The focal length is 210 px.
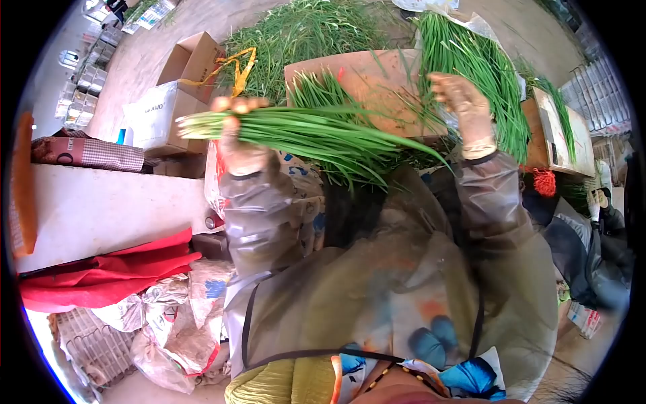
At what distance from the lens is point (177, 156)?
95.3 centimetres

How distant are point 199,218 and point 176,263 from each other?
9.74 inches

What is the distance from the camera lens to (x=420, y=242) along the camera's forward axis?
15.09 inches

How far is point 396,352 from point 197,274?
3.338 ft

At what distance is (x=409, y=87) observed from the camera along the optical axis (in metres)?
0.570

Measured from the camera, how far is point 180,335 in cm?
80.4

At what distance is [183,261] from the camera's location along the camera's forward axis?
72.9 cm

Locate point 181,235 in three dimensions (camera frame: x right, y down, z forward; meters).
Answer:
(-0.624, 0.132, 0.727)

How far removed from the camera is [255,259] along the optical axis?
31.2cm

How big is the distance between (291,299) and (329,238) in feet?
0.731

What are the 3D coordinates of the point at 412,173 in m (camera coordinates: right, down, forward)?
(0.298, -0.107, 0.657)

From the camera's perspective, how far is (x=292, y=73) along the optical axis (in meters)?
0.624

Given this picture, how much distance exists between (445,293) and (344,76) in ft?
2.270

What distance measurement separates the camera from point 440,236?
308 millimetres

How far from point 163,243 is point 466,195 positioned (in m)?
0.968

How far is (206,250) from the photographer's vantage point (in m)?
1.006

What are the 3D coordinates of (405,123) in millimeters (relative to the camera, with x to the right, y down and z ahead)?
(255, -258, 584)

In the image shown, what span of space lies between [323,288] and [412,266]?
0.144 m
